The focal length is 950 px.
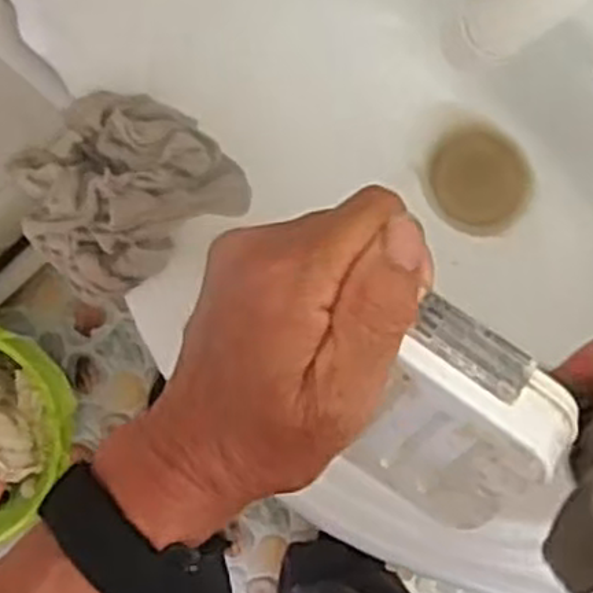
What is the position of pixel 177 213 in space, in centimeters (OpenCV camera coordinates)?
(-6.2, -4.3, 49.8)

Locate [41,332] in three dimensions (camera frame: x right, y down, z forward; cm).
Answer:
(-33.9, 4.9, 127.0)

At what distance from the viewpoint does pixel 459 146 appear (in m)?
0.667

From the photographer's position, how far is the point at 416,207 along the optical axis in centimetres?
66.3

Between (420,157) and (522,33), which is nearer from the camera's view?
(522,33)

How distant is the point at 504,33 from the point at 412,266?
8.6cm

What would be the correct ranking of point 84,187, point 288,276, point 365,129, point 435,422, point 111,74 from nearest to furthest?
point 288,276
point 435,422
point 84,187
point 111,74
point 365,129

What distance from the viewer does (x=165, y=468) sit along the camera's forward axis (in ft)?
1.067

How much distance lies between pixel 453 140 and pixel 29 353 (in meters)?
0.557

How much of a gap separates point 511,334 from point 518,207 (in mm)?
89

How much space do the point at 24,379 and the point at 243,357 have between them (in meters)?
0.814

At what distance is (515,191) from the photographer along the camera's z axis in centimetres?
66.5

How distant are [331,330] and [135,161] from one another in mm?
223

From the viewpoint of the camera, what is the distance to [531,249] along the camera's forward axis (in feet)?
2.183

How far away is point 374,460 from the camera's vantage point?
0.369 meters

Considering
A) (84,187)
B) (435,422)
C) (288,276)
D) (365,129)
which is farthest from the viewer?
(365,129)

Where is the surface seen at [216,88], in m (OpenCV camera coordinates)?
(-0.047, -0.123, 0.565)

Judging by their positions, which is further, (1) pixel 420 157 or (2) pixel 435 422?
(1) pixel 420 157

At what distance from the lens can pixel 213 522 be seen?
0.327 metres

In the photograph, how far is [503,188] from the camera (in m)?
0.667

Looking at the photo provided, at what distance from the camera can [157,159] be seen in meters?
0.485

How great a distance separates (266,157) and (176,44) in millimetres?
94

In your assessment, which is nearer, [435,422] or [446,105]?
[435,422]
